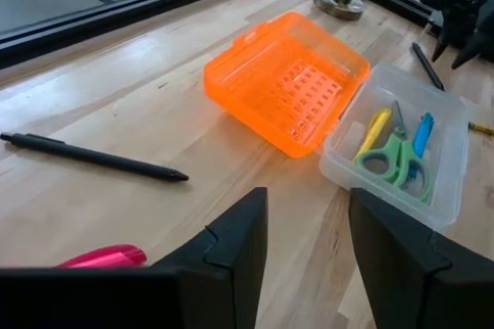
Align with the yellow pen at (373, 132): left or right? Reply in plain English.
=> In this image, the yellow pen at (373, 132) sits on the gripper's right.
What's the left-right separation from the fingertips to the blue pen at (423, 132)? Reply in plain English.
=> The arm's lateral step to align the jaws with the blue pen at (423, 132) is 0.16 m right.
How far does the TCP still need to travel forward to reach the level of the yellow pen at (373, 132)? Reply in plain English.
=> The axial distance from the jaws to the yellow pen at (373, 132) is 0.25 m.
